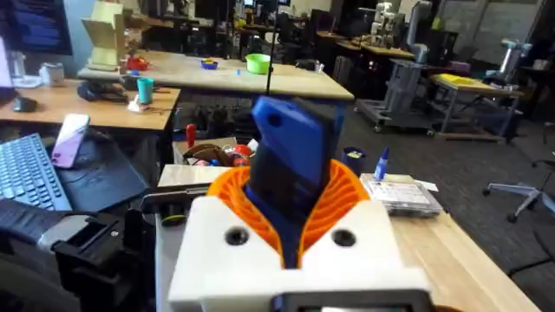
Question: What's the range from the camera to pixel (441, 100) in m? Number only.
Answer: 4.28

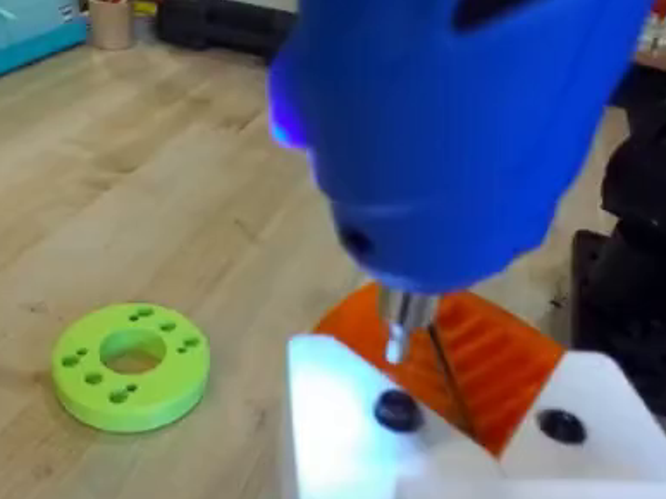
Question: What's the range from the camera to pixel (188, 262) in m? Number only.
Answer: 0.46

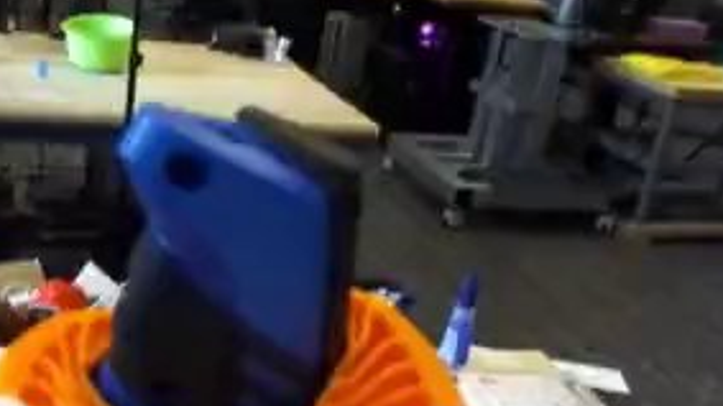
Question: What's the range from the camera to pixel (259, 328) in m? Number only.
Answer: 0.14

